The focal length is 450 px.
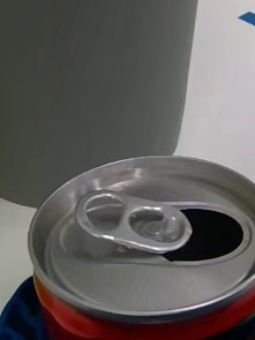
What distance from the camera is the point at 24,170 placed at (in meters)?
0.268

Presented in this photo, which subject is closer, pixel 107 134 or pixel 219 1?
pixel 107 134

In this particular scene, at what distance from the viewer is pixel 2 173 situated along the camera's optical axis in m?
0.278

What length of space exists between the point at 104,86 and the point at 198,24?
0.820 feet

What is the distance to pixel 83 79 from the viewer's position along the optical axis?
0.711 feet

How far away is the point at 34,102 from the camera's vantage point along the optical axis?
0.732ft

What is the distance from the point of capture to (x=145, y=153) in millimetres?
283

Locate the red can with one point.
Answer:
[156,260]

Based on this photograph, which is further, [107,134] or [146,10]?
[107,134]

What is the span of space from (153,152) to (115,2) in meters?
0.119

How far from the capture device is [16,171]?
27.1cm

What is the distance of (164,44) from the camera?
23.0 cm

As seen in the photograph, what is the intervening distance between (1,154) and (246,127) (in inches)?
6.93

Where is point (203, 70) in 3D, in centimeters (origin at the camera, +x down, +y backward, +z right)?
(-8.7, -38.5, 6.6)

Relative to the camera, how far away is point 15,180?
0.279 m

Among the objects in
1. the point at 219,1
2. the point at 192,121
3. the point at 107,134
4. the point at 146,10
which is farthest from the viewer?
the point at 219,1

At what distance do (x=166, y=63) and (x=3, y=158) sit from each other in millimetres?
107

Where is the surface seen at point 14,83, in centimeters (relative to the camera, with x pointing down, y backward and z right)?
(-4.1, -21.4, -5.3)
